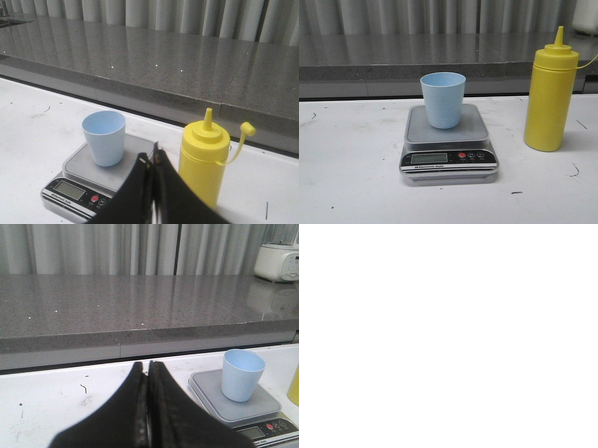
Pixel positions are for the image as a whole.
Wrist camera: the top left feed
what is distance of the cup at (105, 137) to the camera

37.1 cm.

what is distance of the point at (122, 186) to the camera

8.2 cm.

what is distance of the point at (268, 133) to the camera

51.3 cm.

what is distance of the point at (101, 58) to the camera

78.5 cm.

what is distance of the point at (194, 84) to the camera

61.0 cm.

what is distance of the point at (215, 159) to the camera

29.1 cm.

